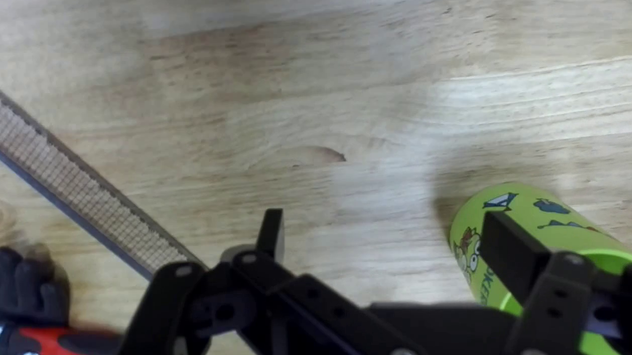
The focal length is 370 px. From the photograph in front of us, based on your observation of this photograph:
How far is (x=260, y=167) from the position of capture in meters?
0.277

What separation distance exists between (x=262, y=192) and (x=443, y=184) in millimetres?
136

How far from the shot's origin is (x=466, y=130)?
25.8 cm

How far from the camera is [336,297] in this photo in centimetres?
9.1

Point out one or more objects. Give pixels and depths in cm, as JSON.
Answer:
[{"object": "cup", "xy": [548, 226], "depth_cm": 20.3}]

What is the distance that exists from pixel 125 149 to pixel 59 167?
5.7 cm

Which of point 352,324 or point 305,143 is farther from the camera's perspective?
point 305,143

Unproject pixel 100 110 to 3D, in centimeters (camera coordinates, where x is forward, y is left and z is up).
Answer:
(27.1, 15.8, 4.9)

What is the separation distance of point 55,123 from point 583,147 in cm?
38.1

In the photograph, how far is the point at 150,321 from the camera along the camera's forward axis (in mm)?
88

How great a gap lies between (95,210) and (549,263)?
31.1cm

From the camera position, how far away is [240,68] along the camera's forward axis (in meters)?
0.254

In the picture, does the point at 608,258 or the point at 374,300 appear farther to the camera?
the point at 374,300

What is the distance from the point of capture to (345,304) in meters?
0.088

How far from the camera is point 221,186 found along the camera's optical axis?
0.935ft

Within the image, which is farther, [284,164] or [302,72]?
[284,164]

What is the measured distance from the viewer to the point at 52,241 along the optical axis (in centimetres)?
31.4

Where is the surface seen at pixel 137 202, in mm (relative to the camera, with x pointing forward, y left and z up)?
(295, 142, -20)
